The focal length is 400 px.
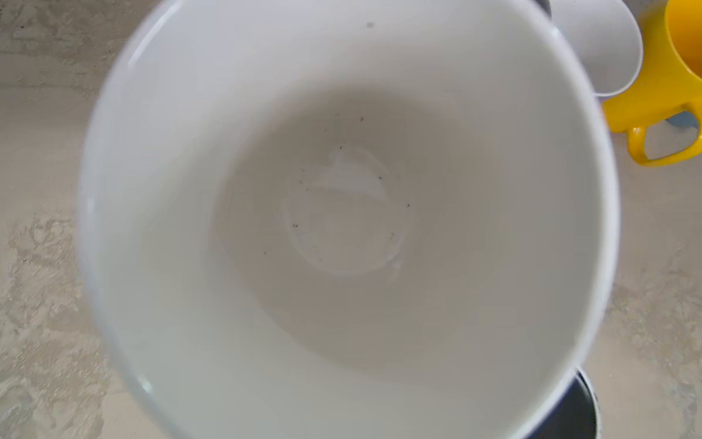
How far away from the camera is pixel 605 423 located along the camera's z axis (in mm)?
335

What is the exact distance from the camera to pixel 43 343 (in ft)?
0.876

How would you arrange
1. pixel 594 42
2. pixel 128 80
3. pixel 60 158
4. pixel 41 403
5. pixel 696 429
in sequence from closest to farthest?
1. pixel 128 80
2. pixel 41 403
3. pixel 60 158
4. pixel 594 42
5. pixel 696 429

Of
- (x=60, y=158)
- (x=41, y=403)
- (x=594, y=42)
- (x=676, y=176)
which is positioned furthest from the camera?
(x=676, y=176)

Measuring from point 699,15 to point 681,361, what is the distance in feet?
0.882

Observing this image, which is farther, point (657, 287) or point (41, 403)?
point (657, 287)

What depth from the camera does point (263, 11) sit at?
6.4 centimetres

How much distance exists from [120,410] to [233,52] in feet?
0.931

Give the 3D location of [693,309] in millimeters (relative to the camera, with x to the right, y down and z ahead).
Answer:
(307, 75, 366)

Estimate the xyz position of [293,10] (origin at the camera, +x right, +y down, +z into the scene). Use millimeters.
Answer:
(-10, -34, 66)

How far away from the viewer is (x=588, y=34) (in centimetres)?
31.0

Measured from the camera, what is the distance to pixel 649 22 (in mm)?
290

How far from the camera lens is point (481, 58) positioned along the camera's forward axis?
67 mm

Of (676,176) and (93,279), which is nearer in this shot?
(93,279)

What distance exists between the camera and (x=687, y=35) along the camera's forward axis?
1.053ft

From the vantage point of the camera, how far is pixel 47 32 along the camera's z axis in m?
0.295

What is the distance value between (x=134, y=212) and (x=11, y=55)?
335 mm

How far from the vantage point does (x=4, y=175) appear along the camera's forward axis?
0.276m

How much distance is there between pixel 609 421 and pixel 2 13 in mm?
569

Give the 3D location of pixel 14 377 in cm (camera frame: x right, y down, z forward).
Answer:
(-22.1, 9.7, 26.1)

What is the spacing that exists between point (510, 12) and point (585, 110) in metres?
0.018

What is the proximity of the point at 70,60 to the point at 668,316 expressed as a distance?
0.537 m

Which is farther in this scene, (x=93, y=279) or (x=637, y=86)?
(x=637, y=86)
